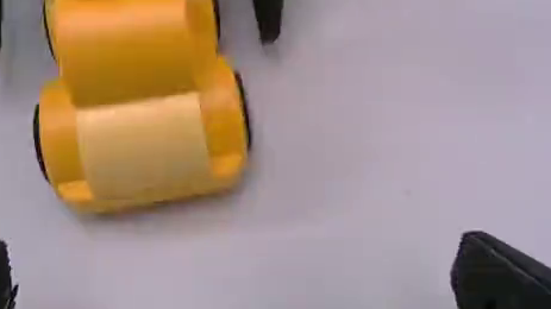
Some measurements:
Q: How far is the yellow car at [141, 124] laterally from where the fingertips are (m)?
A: left 0.024 metres
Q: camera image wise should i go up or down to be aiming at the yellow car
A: up
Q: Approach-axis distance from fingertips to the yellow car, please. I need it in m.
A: 0.033 metres
